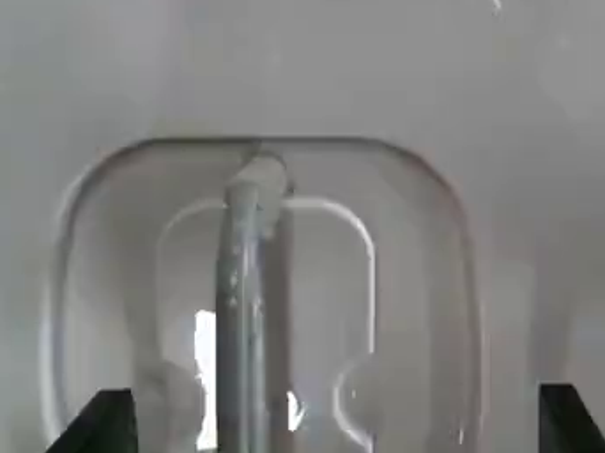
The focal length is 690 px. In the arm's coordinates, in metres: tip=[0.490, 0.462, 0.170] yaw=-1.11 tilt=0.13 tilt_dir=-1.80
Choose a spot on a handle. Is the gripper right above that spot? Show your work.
Handle: pixel (243, 379)
Going straight down, the gripper lands at: (341, 368)
Offset right in the picture ≈ -0.023 m
Offset up in the picture ≈ 0.001 m
Picture right, in the arm's axes = (cos(yaw), sin(yaw)) = (cos(-1.11), sin(-1.11)) = (0.445, -0.896)
Picture up, in the arm's axes = (-sin(yaw), cos(yaw)) = (0.896, 0.445)
Move = offset right × picture right + offset up × picture up = -0.023 × (0.445, -0.896) + 0.001 × (0.896, 0.445) = (-0.009, 0.021) m
Goal = tip + move = (0.490, 0.462) + (-0.009, 0.021) = (0.481, 0.483) m
Distance to move = √((-0.009)² + 0.021²) = 0.023 m
Lined up (within 0.02 m)? 0.023 ≥ 0.02, so no
